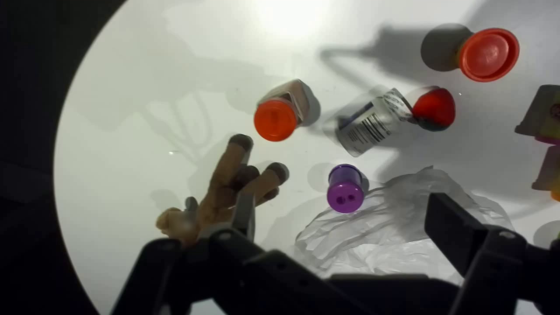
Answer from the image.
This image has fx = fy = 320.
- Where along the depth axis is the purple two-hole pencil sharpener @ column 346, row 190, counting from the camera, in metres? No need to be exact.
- 0.39 m, roughly.
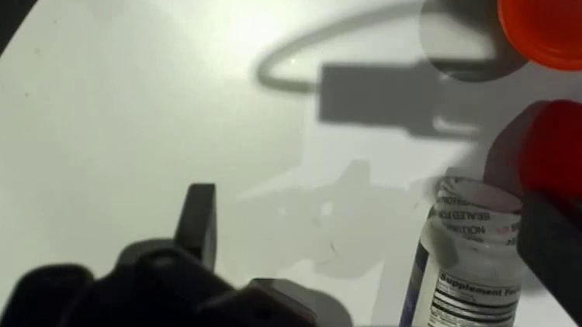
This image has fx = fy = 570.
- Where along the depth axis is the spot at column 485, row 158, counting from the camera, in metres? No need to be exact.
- 0.27 m, roughly.
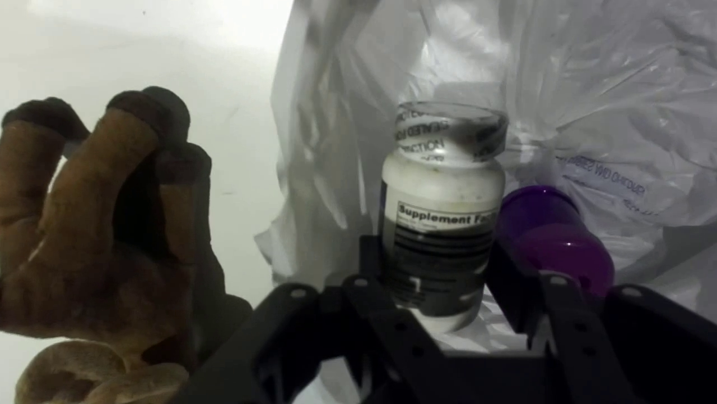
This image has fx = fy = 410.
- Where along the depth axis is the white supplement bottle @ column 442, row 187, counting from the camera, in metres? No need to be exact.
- 0.14 m, roughly.
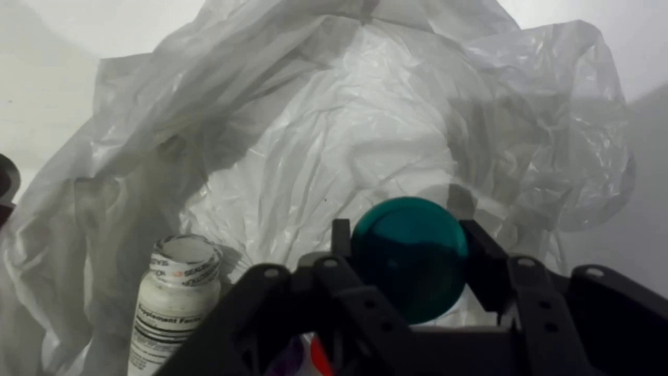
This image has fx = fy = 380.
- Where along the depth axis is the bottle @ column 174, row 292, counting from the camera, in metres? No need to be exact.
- 0.21 m, roughly.
